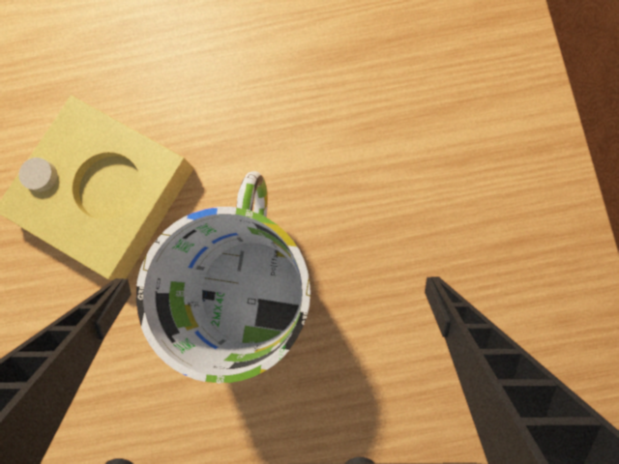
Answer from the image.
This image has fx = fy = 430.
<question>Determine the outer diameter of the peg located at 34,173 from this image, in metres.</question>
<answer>0.024 m</answer>
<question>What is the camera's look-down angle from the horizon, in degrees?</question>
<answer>82 degrees</answer>
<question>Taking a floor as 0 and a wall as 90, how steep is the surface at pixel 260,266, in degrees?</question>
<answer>0 degrees</answer>
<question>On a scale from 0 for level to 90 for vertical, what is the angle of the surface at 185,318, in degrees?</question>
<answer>86 degrees</answer>
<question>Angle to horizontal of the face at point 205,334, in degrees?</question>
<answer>86 degrees</answer>
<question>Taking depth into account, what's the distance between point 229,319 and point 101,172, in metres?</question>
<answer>0.152 m</answer>
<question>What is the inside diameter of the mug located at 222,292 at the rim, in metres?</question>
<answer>0.087 m</answer>
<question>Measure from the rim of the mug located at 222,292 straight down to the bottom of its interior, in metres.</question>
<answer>0.098 m</answer>
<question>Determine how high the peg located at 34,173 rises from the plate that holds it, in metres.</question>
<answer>0.008 m</answer>
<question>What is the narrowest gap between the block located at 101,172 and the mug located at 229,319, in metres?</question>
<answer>0.049 m</answer>
